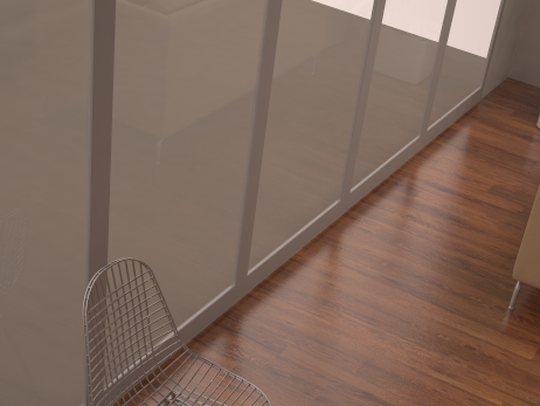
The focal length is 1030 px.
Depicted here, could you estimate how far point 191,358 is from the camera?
424cm

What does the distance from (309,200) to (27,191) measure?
2.12 meters

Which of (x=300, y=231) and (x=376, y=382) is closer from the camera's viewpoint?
(x=376, y=382)

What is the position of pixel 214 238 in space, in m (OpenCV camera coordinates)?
(-0.22, 0.14, 4.20)

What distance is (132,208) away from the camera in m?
3.57

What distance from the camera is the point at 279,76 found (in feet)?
13.8

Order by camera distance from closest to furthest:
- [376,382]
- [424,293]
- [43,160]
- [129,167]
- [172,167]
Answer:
[43,160]
[129,167]
[172,167]
[376,382]
[424,293]

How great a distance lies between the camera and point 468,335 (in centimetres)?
463

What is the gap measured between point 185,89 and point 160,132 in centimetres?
18

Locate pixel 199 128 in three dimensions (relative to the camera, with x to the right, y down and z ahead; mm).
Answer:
(-252, -263, 3788)

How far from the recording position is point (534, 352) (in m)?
4.57

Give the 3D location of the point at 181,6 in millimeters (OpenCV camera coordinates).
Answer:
(-278, -619, 3421)

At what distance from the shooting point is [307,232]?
5.07 metres

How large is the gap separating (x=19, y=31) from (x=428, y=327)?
2515 millimetres

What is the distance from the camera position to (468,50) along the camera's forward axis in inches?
251

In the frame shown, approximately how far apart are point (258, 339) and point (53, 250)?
4.56ft

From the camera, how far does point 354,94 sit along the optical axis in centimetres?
499

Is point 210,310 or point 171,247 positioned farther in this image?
point 210,310

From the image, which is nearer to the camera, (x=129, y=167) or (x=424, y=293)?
(x=129, y=167)

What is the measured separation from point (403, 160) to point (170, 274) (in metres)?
2.40

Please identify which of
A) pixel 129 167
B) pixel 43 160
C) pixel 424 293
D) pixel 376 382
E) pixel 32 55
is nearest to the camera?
pixel 32 55

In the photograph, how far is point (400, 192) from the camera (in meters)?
5.75

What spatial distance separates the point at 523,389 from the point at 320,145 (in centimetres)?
145
